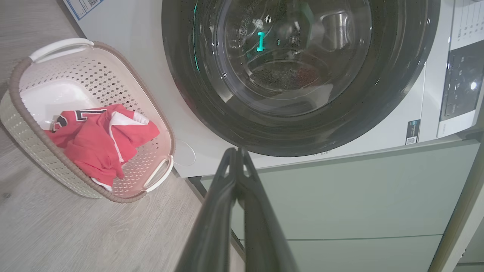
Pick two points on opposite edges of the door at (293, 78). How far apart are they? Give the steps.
Real span: about 49.1 cm
Endpoints: (174, 78), (416, 78)
Span in the image = 416 - 174 = 242 px
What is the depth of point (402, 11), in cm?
28.6
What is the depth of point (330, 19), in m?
0.357
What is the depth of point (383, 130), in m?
0.437
